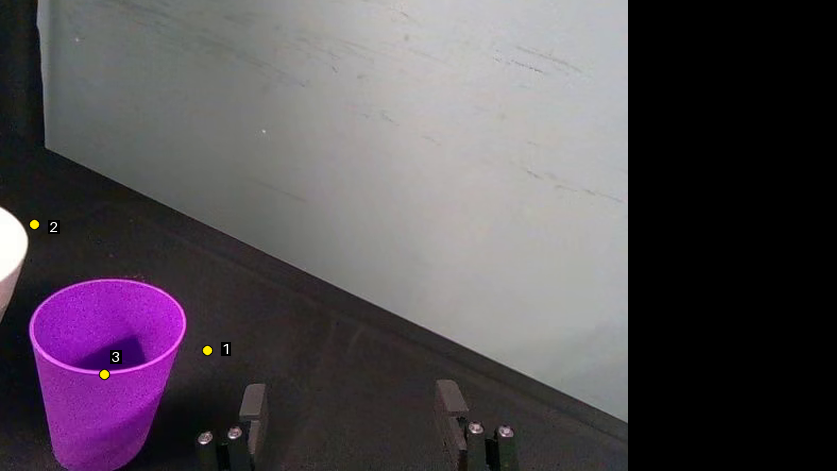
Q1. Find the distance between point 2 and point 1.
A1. 20.5 centimeters

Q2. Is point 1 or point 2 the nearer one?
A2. Point 1

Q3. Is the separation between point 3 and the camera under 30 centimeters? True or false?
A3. True

